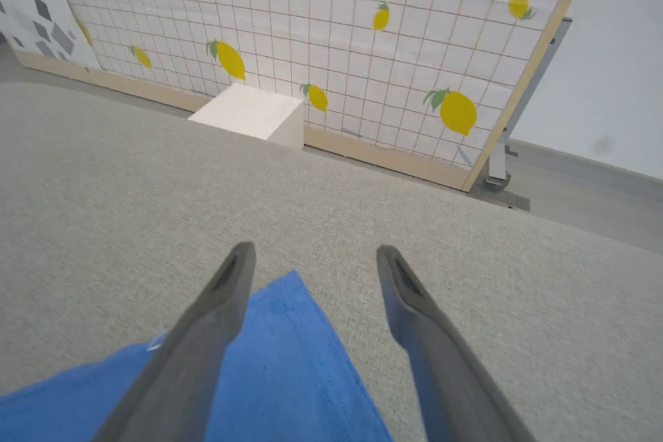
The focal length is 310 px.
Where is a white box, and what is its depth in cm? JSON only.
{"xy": [251, 113], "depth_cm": 77.7}
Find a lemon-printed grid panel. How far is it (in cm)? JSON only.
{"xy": [341, 75], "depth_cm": 72.9}
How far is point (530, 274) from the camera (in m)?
0.228
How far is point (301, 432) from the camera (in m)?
0.153
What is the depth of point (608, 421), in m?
0.161
